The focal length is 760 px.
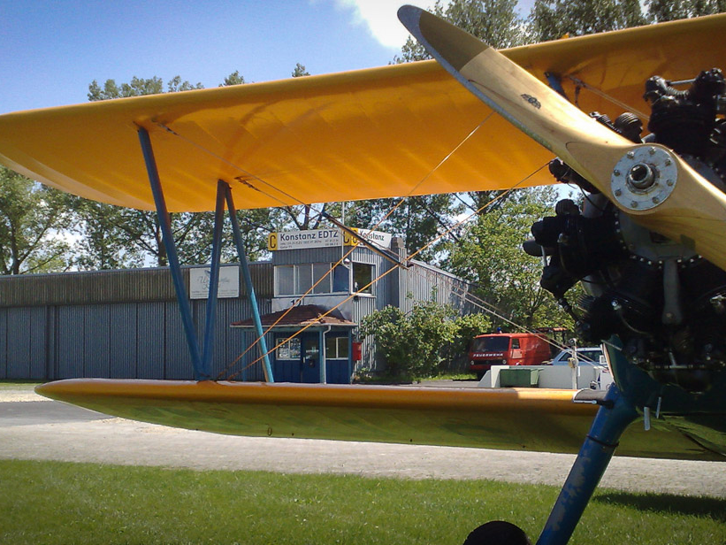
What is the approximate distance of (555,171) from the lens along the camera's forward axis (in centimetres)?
263

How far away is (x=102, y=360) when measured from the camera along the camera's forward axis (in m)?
29.0

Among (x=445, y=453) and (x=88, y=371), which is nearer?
(x=445, y=453)

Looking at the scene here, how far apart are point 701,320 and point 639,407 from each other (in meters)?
0.82

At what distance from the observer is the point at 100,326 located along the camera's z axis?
29266 millimetres

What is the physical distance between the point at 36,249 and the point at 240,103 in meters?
45.2

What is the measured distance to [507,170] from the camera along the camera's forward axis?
219 inches

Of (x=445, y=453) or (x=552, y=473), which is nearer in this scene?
(x=552, y=473)

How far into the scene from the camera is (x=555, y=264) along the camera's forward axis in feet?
8.06

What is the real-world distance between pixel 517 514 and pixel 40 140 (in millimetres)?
4085

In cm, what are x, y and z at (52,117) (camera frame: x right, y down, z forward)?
(-194, -97, 480)

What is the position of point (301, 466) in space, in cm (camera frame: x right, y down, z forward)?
(-64, 203, 802)

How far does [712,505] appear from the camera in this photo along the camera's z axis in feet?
18.6

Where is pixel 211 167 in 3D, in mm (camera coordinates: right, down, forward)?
(-1150, -798, 5827)

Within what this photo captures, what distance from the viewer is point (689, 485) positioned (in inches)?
266

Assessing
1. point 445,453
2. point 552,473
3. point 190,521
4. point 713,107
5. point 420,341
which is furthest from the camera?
point 420,341

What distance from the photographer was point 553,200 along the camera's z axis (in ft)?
101

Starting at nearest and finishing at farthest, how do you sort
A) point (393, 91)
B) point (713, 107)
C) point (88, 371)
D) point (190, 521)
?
1. point (713, 107)
2. point (393, 91)
3. point (190, 521)
4. point (88, 371)

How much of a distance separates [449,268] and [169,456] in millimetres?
19529

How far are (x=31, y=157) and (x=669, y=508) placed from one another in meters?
5.19

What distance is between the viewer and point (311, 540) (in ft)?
15.5

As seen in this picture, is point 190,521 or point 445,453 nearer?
point 190,521

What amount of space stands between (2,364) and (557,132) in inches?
1300
